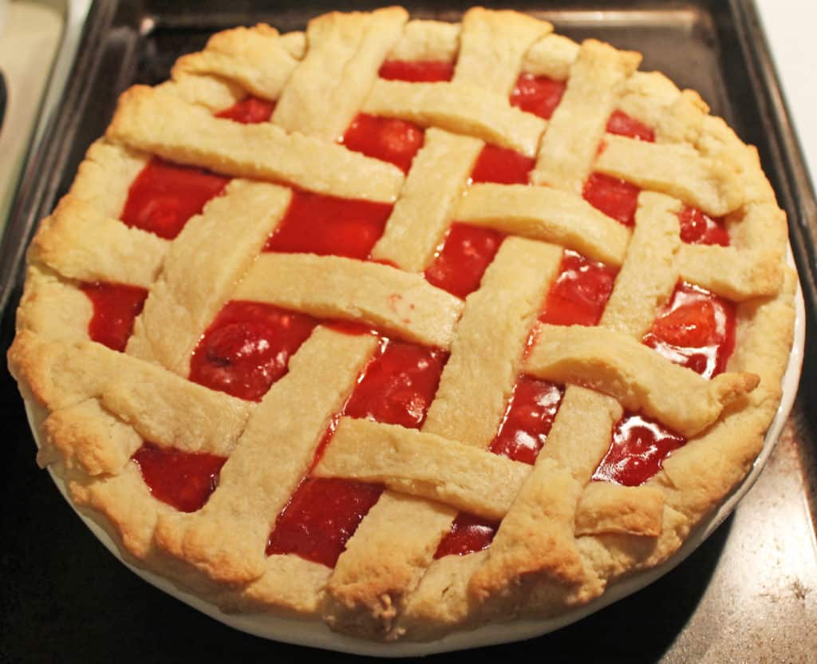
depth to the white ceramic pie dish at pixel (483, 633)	376 millimetres
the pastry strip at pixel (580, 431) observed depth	386 millimetres
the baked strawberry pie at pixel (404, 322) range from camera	405 millimetres
